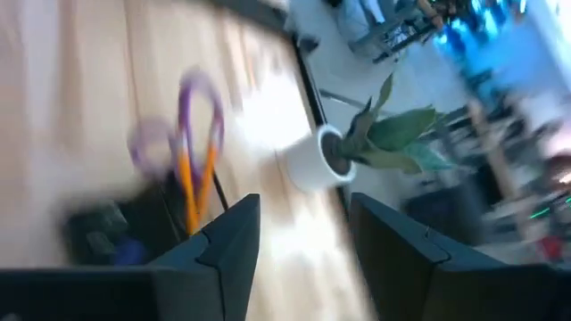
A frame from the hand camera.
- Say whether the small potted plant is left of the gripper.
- No
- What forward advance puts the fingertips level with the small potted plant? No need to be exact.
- 0.29 m
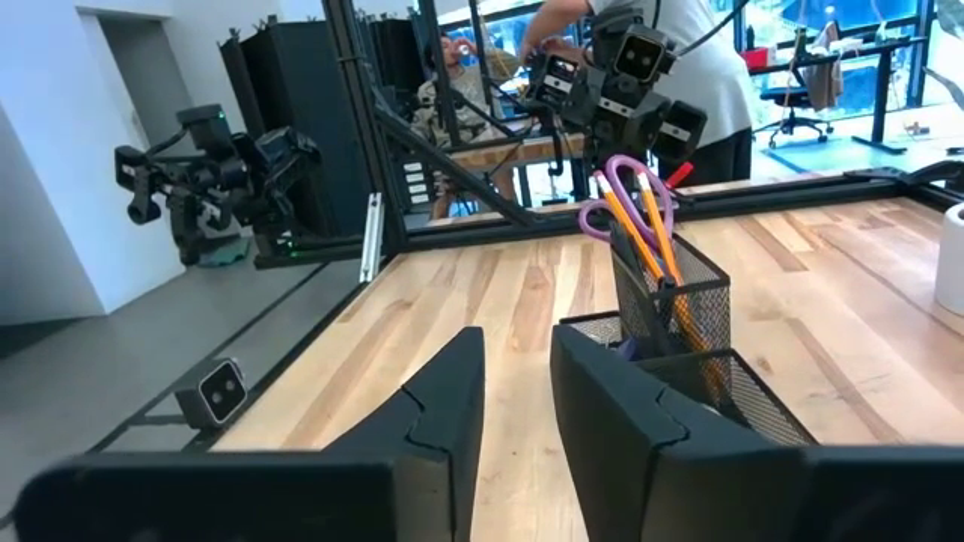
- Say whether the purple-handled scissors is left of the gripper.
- No
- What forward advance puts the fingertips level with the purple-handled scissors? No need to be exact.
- 0.33 m
